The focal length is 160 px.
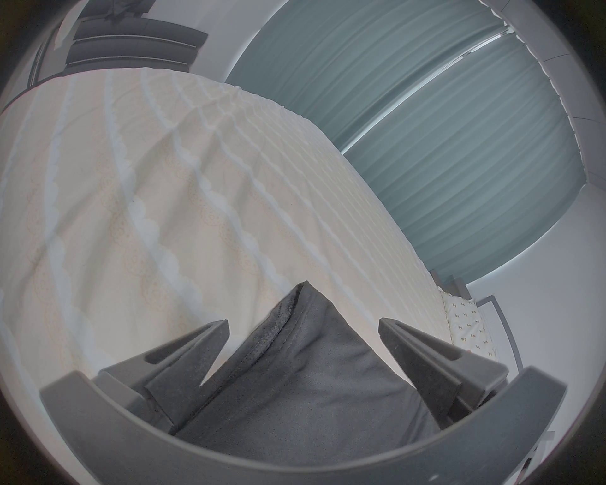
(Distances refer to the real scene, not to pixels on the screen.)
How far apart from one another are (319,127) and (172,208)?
1.465 meters

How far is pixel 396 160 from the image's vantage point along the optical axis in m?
1.097

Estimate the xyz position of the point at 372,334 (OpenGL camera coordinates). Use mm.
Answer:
(107, -139, -217)

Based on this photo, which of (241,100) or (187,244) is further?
(241,100)

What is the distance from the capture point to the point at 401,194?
3.941ft

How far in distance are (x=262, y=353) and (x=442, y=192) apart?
61.89 inches

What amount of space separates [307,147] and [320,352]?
55.0 centimetres

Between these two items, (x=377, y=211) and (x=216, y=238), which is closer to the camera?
(x=216, y=238)

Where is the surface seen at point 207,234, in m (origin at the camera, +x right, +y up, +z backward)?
(-0.083, 0.007, -0.131)

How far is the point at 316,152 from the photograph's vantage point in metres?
0.535

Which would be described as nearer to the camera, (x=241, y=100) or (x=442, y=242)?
(x=241, y=100)

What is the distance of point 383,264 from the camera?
0.401 meters

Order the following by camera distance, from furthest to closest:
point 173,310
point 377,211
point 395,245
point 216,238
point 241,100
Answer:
1. point 377,211
2. point 395,245
3. point 241,100
4. point 216,238
5. point 173,310

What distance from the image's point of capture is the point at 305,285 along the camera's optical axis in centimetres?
17.0

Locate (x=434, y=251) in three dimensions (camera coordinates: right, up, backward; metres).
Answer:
(1.238, -0.082, -1.288)

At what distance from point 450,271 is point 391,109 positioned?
5.216 ft

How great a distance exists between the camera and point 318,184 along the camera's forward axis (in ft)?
1.210

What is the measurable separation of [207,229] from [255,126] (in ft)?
1.049

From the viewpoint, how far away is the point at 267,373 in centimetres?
9.5

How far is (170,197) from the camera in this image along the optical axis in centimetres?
11.9

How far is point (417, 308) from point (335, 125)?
1.374m

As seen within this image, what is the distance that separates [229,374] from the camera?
8.2cm

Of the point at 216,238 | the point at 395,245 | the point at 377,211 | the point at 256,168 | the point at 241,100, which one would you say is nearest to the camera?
the point at 216,238
